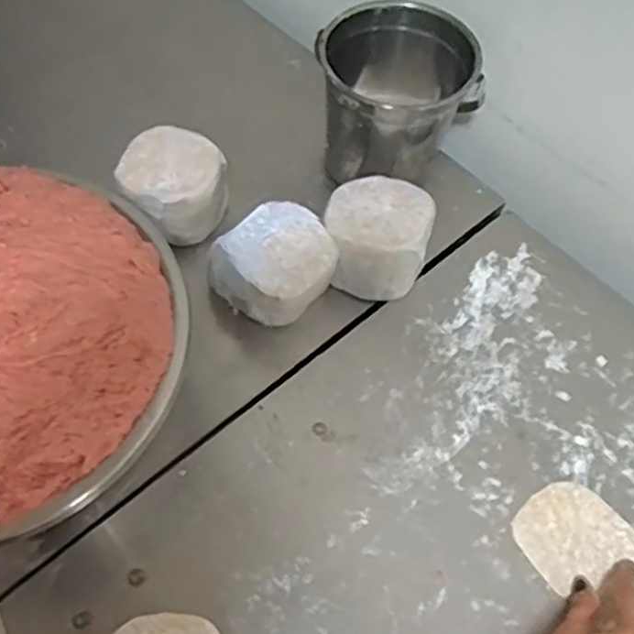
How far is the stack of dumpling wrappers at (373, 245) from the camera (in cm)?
60.7
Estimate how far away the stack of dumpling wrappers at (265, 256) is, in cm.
59.3
